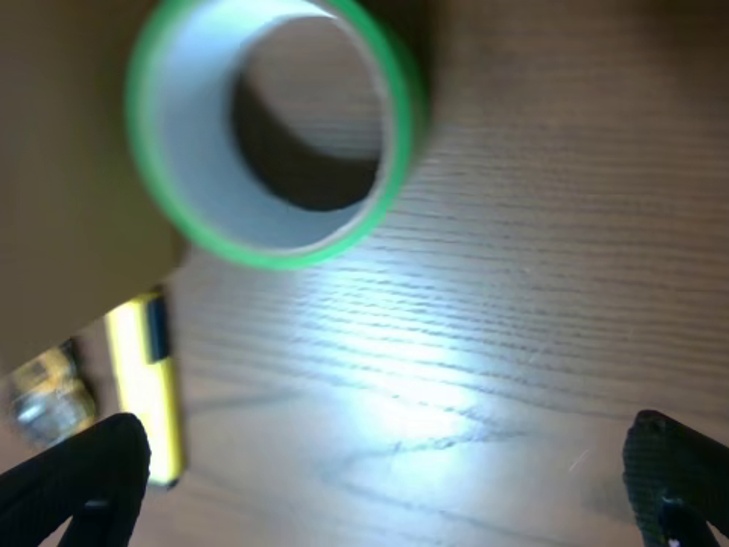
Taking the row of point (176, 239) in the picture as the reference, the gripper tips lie below it.
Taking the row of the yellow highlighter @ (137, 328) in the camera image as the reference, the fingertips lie below it.
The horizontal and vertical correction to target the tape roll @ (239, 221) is 2.1 inches left and 0.5 inches up.
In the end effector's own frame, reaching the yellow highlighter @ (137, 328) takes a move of 4.6 inches left, 2.0 inches down and 5.1 inches forward.
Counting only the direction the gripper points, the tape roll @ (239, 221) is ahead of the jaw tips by 3.9 inches.
